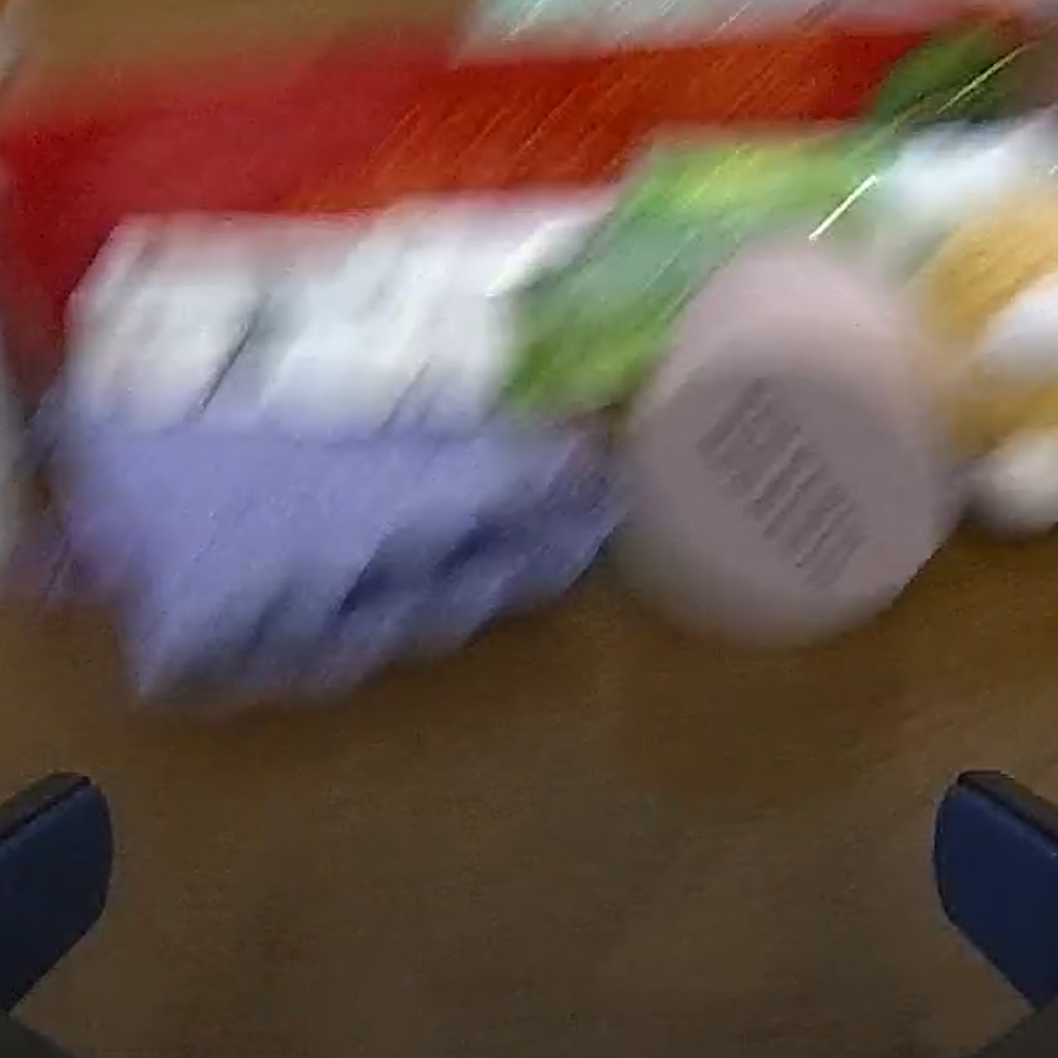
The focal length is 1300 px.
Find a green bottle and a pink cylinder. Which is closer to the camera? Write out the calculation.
Green bottle: pixel (630, 286), depth ~ 28.3 cm
Pink cylinder: pixel (787, 495), depth ~ 21.6 cm
Compare the depths: 21.6 < 28.3
Closer to the camera: pink cylinder
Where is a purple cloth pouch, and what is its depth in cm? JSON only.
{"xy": [334, 547], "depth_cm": 21.5}
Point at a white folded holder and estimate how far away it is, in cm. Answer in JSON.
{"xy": [300, 321], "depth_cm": 26.8}
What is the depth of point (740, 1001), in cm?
16.0
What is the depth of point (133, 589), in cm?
22.2
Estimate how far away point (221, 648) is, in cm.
21.1
